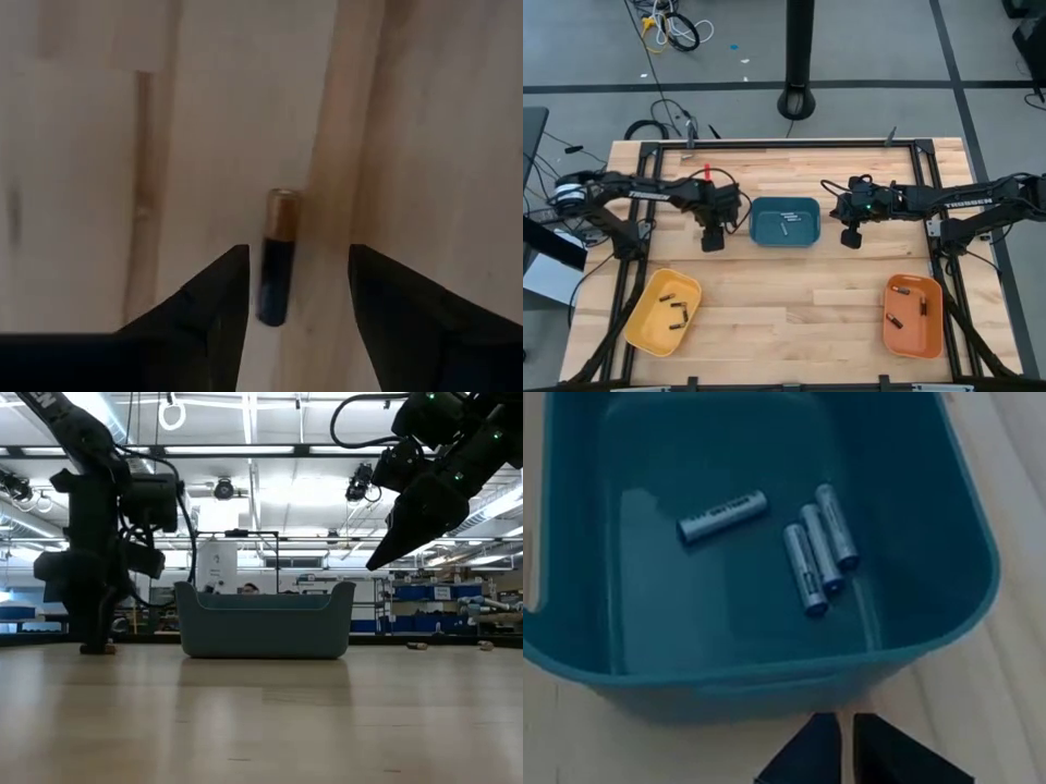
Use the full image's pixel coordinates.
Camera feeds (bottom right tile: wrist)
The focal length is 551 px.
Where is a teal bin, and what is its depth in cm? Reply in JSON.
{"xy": [748, 678], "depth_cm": 14.7}
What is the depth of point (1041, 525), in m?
0.28
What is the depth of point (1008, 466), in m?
0.29
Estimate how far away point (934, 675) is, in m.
0.23
